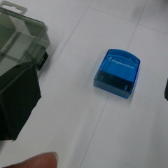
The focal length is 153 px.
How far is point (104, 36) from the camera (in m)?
0.248
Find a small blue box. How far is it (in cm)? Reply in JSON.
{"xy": [117, 72], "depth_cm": 20.0}
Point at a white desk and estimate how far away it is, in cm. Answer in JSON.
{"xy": [161, 42], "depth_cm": 24.7}
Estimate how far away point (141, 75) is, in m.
0.223
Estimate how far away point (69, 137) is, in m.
0.187
